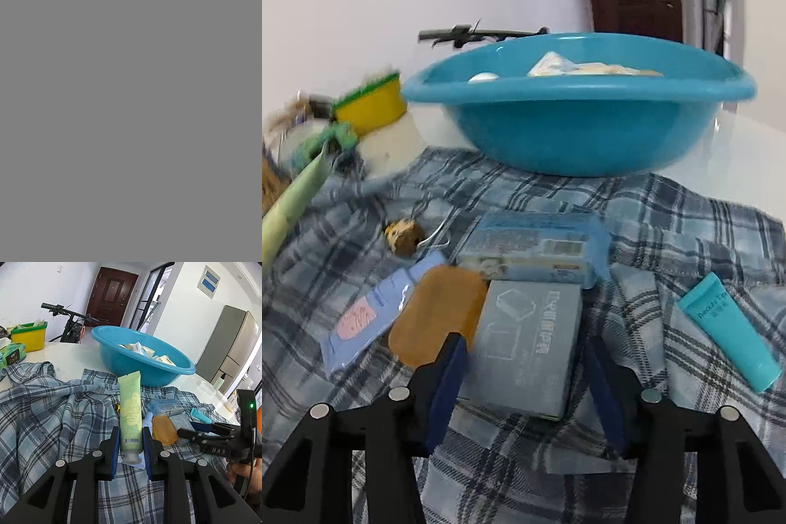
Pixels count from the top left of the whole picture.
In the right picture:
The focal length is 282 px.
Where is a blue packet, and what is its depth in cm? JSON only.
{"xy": [368, 316], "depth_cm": 15.5}
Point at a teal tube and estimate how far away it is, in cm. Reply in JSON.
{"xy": [730, 330], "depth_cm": 11.1}
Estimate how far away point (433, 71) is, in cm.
24.5
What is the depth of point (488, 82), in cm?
12.8
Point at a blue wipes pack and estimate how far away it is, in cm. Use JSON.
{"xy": [538, 247], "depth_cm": 14.3}
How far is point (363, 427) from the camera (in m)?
0.064
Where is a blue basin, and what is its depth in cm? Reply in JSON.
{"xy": [578, 114], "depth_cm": 14.7}
